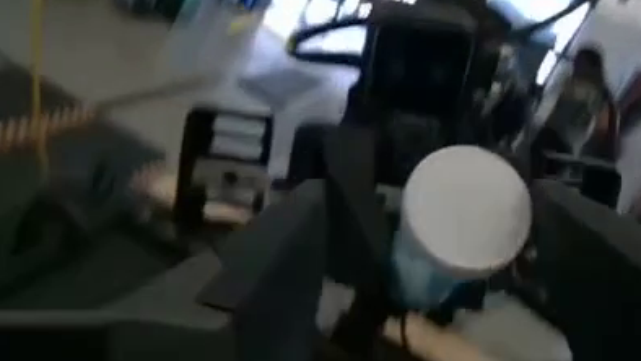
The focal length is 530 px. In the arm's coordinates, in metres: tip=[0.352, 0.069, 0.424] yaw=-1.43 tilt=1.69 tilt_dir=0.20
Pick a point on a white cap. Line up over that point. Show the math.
White cap: at (466, 210)
Going straight down, the gripper lands at: (427, 204)
Offset right in the picture: about 0.007 m
Offset up in the picture: about -0.001 m
Picture right, in the arm's axes = (cos(yaw), sin(yaw)) = (cos(-1.43), sin(-1.43)) = (0.140, -0.990)
Picture up, in the arm's axes = (-sin(yaw), cos(yaw)) = (0.990, 0.140)
Move = offset right * picture right + offset up * picture up = 0.007 * (0.140, -0.990) + (-0.001) * (0.990, 0.140) = (0.000, -0.007) m
Target = tip + move = (0.352, 0.069) + (0.000, -0.007) = (0.352, 0.062) m
Length of the move = sqrt(0.000^2 + (-0.007)^2) = 0.007 m
Lined up before the move (within 0.02 m)? 0.007 < 0.02, so yes
